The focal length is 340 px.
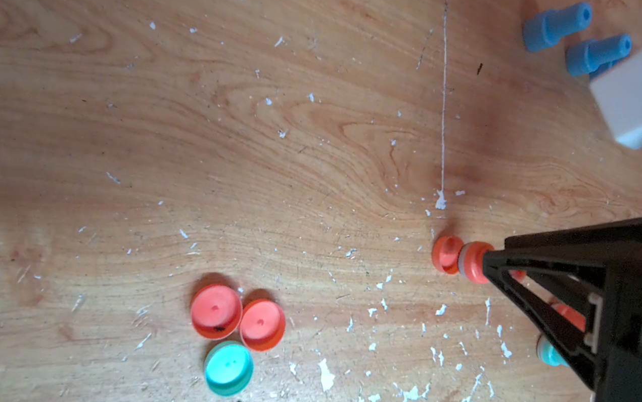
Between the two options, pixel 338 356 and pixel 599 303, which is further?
pixel 338 356

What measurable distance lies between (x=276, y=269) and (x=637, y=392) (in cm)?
16.4

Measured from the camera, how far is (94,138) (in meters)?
0.15

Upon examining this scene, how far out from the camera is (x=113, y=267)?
155mm

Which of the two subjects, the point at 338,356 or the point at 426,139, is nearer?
the point at 338,356

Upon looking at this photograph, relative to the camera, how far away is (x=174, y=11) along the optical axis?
170 millimetres

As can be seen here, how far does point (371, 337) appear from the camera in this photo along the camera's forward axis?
22.7cm

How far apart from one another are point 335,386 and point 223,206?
0.427 feet

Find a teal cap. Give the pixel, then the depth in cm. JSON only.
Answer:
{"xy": [228, 367], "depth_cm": 17.6}

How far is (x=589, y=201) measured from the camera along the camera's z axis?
13.95 inches

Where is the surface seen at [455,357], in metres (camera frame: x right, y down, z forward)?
(0.106, 0.116, 0.266)

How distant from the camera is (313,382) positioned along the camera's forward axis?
0.20 metres

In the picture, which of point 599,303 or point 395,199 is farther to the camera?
point 395,199

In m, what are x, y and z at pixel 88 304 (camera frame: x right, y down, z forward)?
(-0.108, 0.045, 0.150)

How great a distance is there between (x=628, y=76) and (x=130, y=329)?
23.4 centimetres

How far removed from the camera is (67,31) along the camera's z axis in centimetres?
14.9

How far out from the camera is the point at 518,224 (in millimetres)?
301

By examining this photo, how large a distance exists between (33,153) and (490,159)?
0.29m
